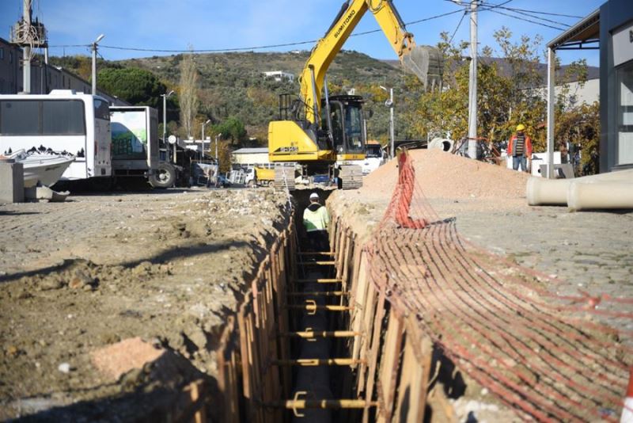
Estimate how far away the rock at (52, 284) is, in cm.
544.5
